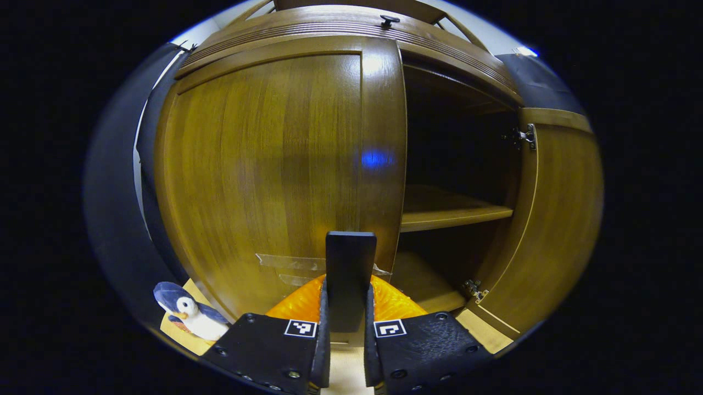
In the comparison between the shelf @ [450, 212] and the dark handle @ [350, 274], the closer to the camera is the dark handle.
Looking at point [247, 275] and point [362, 244], what sits nearer the lens is point [362, 244].
The real-world distance between the shelf @ [450, 212] and the dark handle @ [350, 274] is approximately 7.2 inches.
